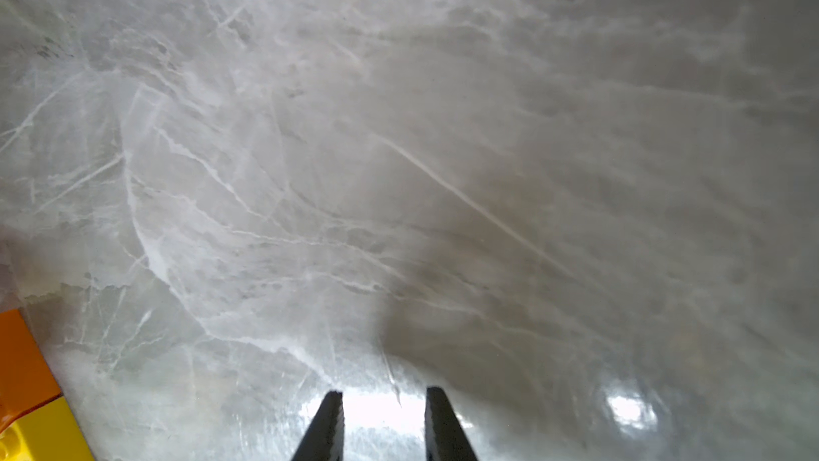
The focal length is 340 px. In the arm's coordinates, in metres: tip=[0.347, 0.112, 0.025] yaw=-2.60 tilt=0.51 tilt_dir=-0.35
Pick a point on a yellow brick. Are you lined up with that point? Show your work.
Yellow brick: pixel (41, 459)
Spot straight below the gripper: (393, 379)
Gap right in the picture ≈ -0.160 m
Gap up in the picture ≈ -0.057 m
Picture right, in the arm's axes = (cos(yaw), sin(yaw)) = (cos(-2.60), sin(-2.60)) = (-0.857, -0.516)
Picture up, in the arm's axes = (-sin(yaw), cos(yaw)) = (0.516, -0.857)
Move = gap right × picture right + gap up × picture up = -0.160 × (-0.857, -0.516) + (-0.057) × (0.516, -0.857) = (0.108, 0.131) m
New position = tip + move = (0.347, 0.112) + (0.108, 0.131) = (0.455, 0.243) m
Distance to move = √(0.108² + 0.131²) = 0.170 m
Lined up (within 0.02 m)? 0.170 ≥ 0.02, so no
